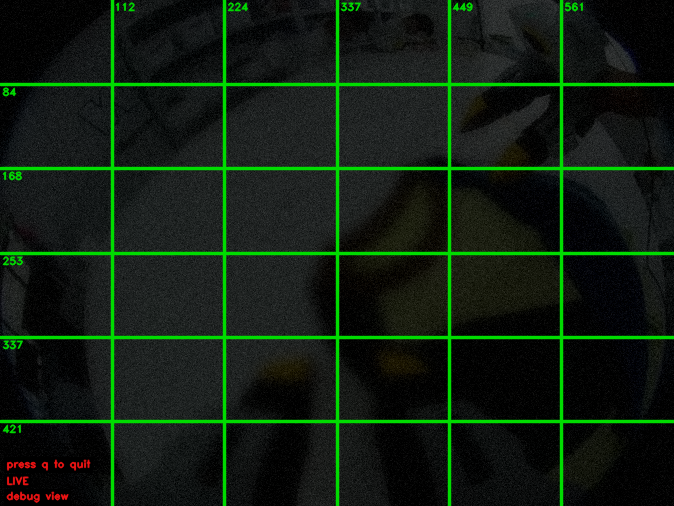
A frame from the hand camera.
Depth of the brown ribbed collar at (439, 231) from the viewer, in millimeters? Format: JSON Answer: {"result_mm": 163}
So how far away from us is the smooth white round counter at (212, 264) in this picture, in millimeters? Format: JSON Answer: {"result_mm": 201}
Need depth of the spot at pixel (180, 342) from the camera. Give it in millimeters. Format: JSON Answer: {"result_mm": 159}
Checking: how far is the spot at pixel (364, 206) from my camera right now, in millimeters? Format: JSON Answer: {"result_mm": 197}
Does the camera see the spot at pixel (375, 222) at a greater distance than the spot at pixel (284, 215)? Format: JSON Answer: {"result": false}
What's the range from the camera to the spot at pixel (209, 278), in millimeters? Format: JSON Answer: {"result_mm": 192}
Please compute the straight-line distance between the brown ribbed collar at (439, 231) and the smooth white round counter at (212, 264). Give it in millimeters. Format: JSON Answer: {"result_mm": 214}
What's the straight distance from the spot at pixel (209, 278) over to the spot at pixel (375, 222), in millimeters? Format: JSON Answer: {"result_mm": 166}
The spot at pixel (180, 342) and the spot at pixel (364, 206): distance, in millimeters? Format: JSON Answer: {"result_mm": 218}
